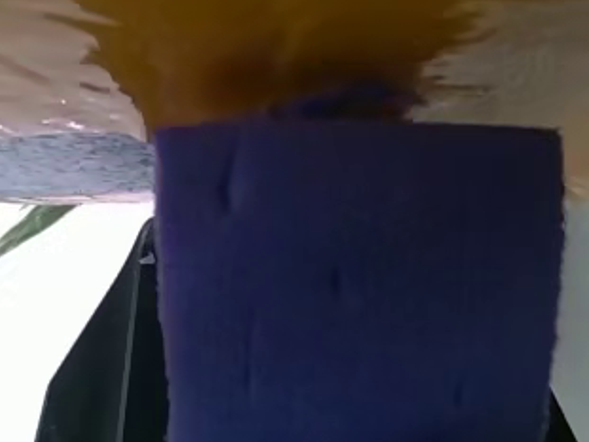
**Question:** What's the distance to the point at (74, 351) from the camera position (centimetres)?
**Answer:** In camera coordinates, the point at (74, 351) has a depth of 6.9 centimetres.

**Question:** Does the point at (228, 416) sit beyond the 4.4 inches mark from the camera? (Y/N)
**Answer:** N

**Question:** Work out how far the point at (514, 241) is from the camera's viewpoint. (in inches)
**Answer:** The camera is separated from the point at (514, 241) by 2.3 inches.

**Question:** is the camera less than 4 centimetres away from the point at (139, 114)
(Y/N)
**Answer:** N

